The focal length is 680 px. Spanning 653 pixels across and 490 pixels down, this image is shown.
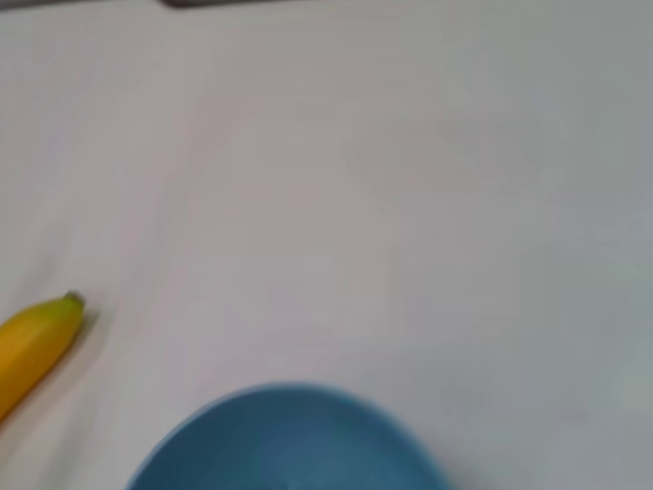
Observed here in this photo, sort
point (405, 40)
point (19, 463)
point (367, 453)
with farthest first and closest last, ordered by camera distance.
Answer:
point (405, 40)
point (19, 463)
point (367, 453)

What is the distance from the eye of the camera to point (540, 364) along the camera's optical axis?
0.317 metres

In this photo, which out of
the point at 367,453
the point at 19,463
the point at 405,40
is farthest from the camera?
the point at 405,40

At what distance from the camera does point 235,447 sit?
0.299 m

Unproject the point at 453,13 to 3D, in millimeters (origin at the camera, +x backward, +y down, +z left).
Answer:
(-456, -154, -84)

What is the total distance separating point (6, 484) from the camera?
0.367 meters

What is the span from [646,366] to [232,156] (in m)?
0.269

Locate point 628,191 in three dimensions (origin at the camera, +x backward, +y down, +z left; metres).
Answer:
(-0.351, -0.027, -0.155)

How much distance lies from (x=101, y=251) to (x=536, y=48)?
296mm

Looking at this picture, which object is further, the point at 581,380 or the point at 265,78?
the point at 265,78

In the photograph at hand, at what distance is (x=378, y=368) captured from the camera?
0.339 m

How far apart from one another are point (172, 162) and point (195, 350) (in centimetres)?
14.0

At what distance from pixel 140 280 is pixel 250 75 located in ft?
0.544

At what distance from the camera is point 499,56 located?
1.394 ft

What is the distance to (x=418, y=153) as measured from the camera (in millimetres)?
402

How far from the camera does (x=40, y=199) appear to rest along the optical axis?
18.34 inches

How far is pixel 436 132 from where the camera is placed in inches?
16.01

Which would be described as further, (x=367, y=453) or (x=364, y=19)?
(x=364, y=19)

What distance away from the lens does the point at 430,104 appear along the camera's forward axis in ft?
1.376

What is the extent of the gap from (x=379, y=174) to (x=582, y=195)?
4.43 inches

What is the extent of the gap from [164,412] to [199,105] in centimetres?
21.6

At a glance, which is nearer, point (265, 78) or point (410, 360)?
point (410, 360)

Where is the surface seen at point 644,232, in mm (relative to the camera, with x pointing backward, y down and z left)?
(-337, -6, -156)
